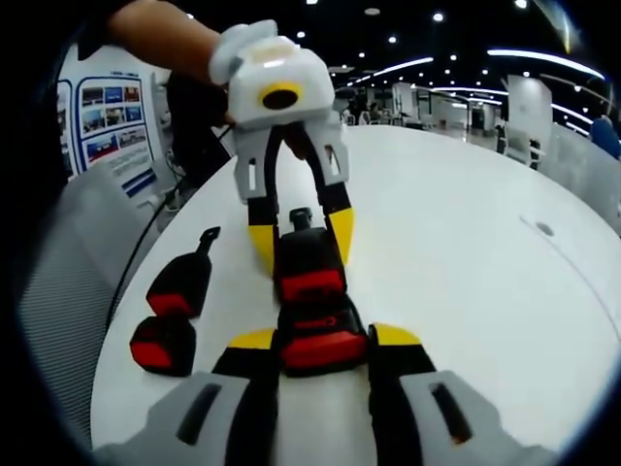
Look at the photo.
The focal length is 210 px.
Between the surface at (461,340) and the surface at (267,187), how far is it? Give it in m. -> 0.186 metres
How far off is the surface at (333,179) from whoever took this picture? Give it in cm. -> 16.1 centimetres
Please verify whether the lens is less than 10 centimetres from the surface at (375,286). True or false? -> false
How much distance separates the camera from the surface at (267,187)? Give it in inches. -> 6.2 inches
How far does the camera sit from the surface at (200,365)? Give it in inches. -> 4.2 inches
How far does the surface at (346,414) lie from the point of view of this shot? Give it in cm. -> 8.1 centimetres
